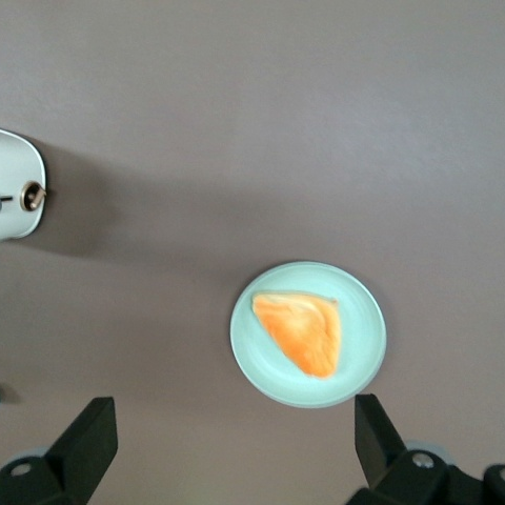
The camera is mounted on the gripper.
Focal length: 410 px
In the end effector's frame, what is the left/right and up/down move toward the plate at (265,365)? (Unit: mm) It's 9 mm to the right and 151 mm down.
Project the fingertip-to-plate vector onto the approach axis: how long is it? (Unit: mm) About 384 mm along the axis.
